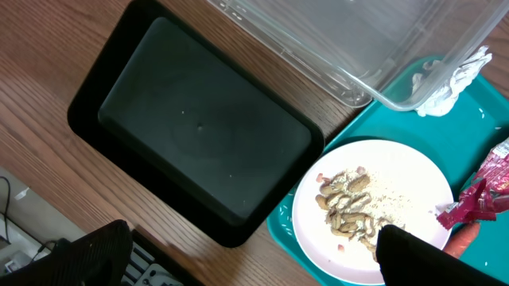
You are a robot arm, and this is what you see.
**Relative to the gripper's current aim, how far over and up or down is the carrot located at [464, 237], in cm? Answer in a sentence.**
Getting the TCP in line with the carrot located at [464, 237] takes 25.0cm right and 16.4cm down.

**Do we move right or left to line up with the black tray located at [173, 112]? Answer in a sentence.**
Relative to the end effector, the black tray located at [173, 112] falls on the left.

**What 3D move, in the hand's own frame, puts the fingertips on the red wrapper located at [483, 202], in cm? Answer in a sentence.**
The TCP reaches the red wrapper located at [483, 202] after a tool-frame translation of 25.9cm right, 11.5cm down and 16.2cm forward.

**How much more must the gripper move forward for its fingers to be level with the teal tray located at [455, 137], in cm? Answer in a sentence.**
Looking down the gripper's axis, the fingertips are behind the teal tray located at [455, 137] by 20.5cm.

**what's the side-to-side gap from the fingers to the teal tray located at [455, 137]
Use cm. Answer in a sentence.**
Measured sideways from the fingers, the position of the teal tray located at [455, 137] is 23.7cm right.

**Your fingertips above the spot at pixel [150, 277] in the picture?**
Yes.

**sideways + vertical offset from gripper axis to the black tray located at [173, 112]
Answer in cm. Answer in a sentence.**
To center the black tray located at [173, 112] on the tool axis, the gripper moves 10.5cm left and 3.9cm down.

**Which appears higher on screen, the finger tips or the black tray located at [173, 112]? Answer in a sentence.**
In the shot, the black tray located at [173, 112] appears higher than the finger tips.

